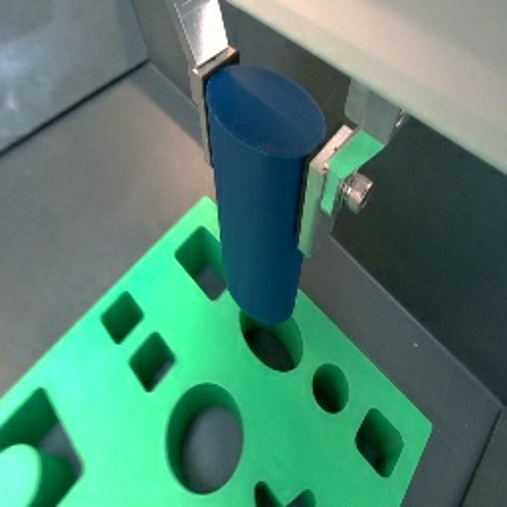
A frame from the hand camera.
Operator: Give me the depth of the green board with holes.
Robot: The green board with holes is at a depth of 218 millimetres.
